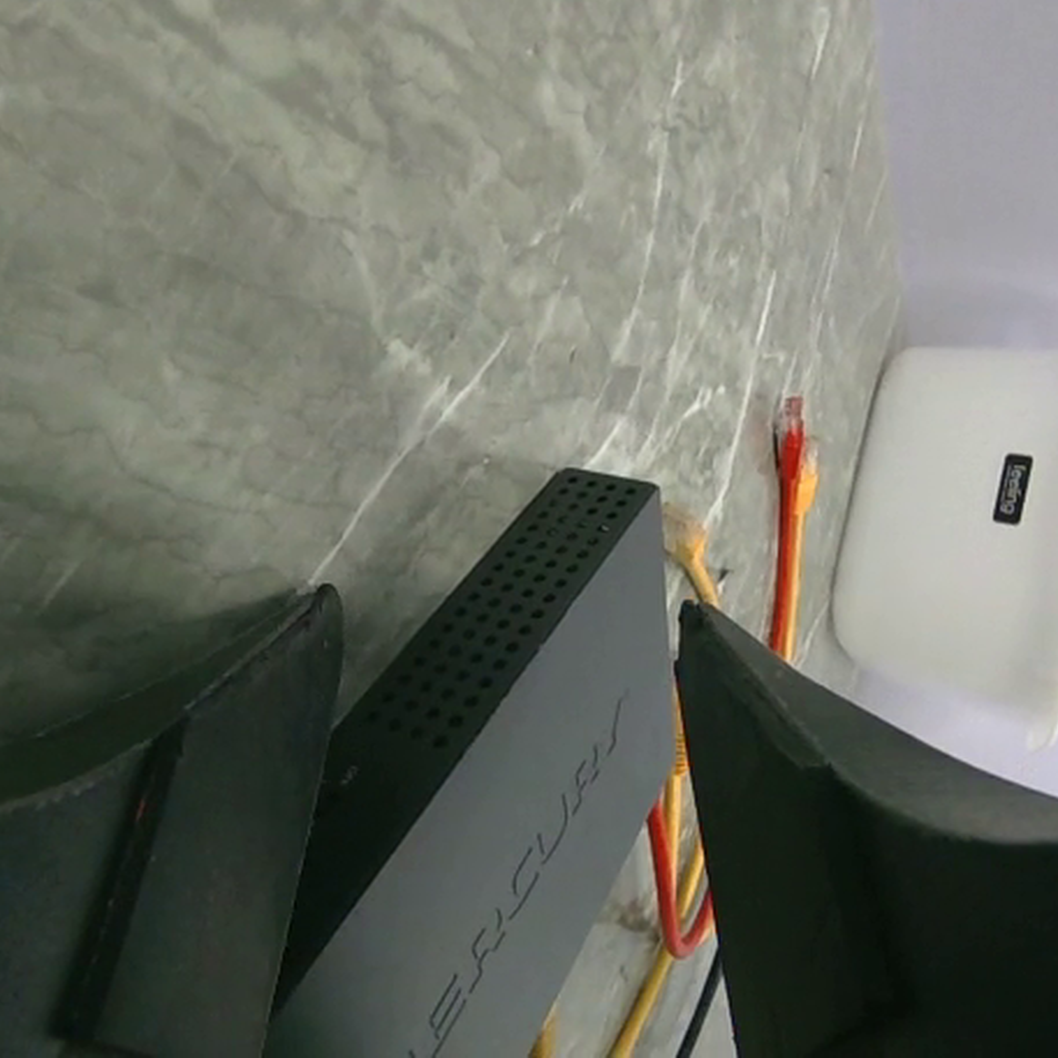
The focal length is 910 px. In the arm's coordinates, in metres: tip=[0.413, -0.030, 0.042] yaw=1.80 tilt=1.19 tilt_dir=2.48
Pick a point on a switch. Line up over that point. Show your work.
Switch: pixel (503, 804)
Where the gripper would land: (363, 585)
Gap right in the picture ≈ 0.002 m
Gap up in the picture ≈ -0.039 m
Picture right, in the arm's axes = (cos(yaw), sin(yaw)) = (cos(1.80), sin(1.80)) = (-0.227, 0.974)
Picture up, in the arm's axes = (-sin(yaw), cos(yaw)) = (-0.974, -0.227)
Move = gap right × picture right + gap up × picture up = 0.002 × (-0.227, 0.974) + (-0.039) × (-0.974, -0.227) = (0.038, 0.011) m
New position = tip + move = (0.413, -0.030) + (0.038, 0.011) = (0.451, -0.019) m
Distance to move = √(0.038² + 0.011²) = 0.040 m
Lined up before the move (within 0.02 m)? 0.040 ≥ 0.02, so no
